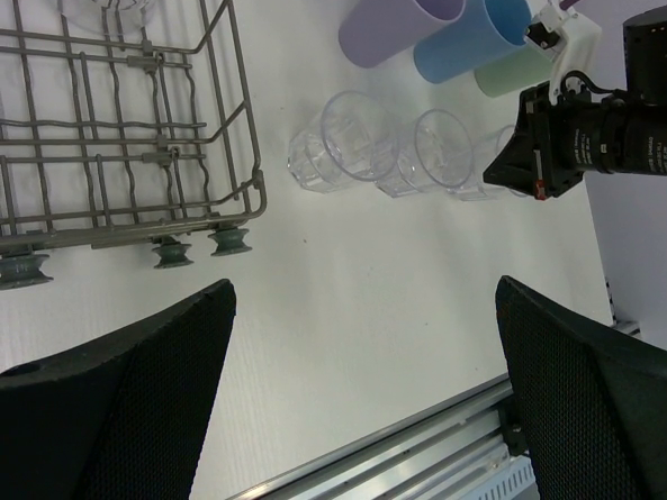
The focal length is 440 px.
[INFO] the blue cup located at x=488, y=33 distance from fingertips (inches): 16.3
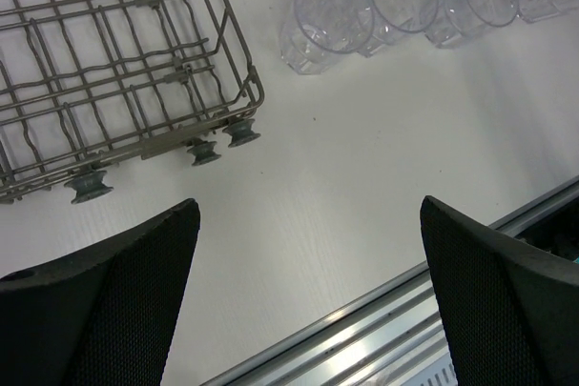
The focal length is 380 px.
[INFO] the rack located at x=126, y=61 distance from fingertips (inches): 11.6
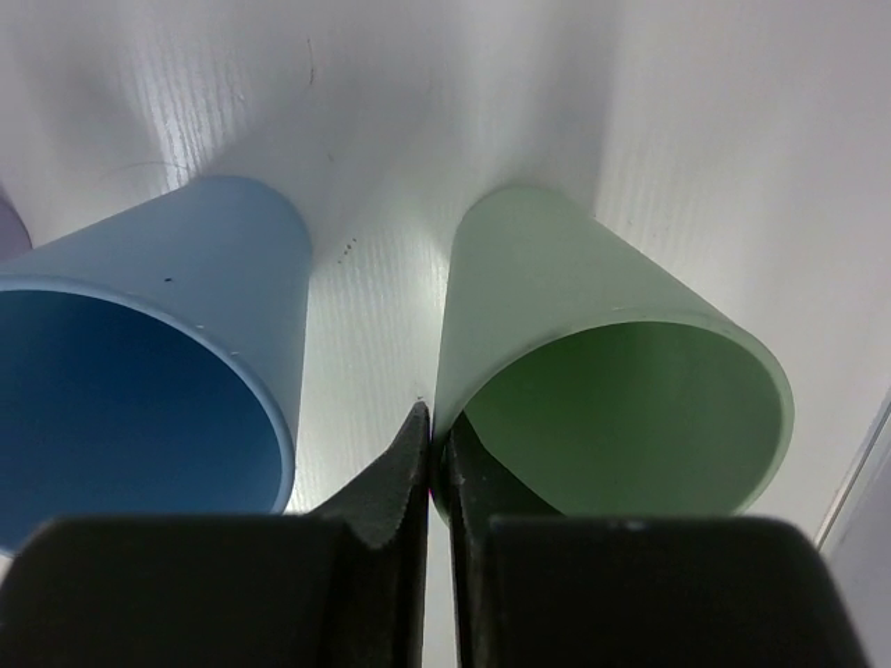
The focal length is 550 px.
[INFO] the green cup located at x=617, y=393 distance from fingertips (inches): 2.7
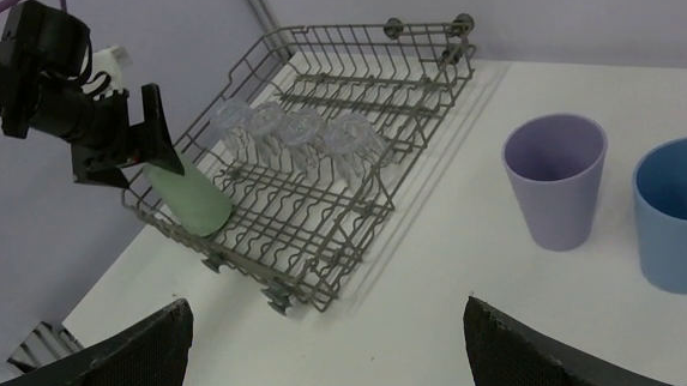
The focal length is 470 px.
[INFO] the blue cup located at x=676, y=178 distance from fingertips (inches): 15.4
